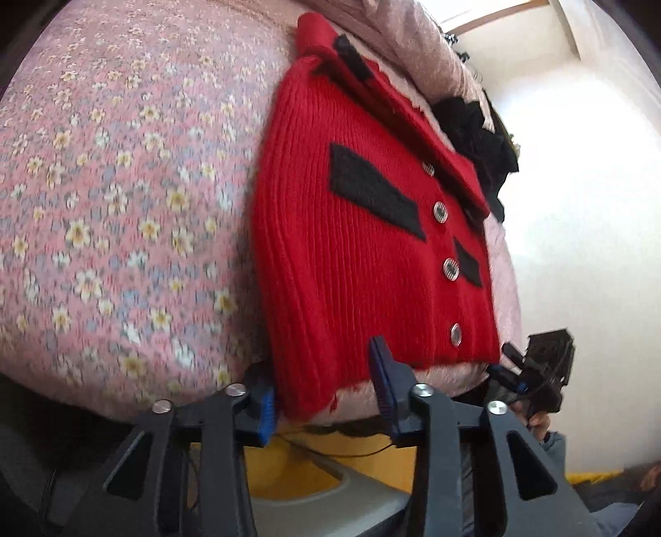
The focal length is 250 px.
Question: What's the front-to-back distance from point (123, 283) to point (232, 155), relative to the camera in millimeters? A rough figure will do.
Answer: 41mm.

Question: What's the front-to-back distance from point (288, 307) to point (519, 255), relative to the camera in millimeters? A rough figure will do.
Answer: 1415mm.

Question: What's the front-to-back distance from point (464, 416) to point (266, 181), relative to the camera in millimeters? A rough figure will do.
Answer: 45mm.

Question: What's the distance between point (464, 416) and point (123, 283) in millimeters? A rough figure will do.
Answer: 128mm.

Question: What's the camera depth reading for point (403, 333) in millimeters? A rough figure will do.
Answer: 161mm.

Question: Distance between point (232, 155) and point (519, 255) please
(in millimeters) A rough figure will do.
Answer: 2029mm.

Question: Estimate how far point (266, 181) lies from point (288, 307) in the physical scene. (in millimeters) A rough figure will do.
Answer: 62mm.

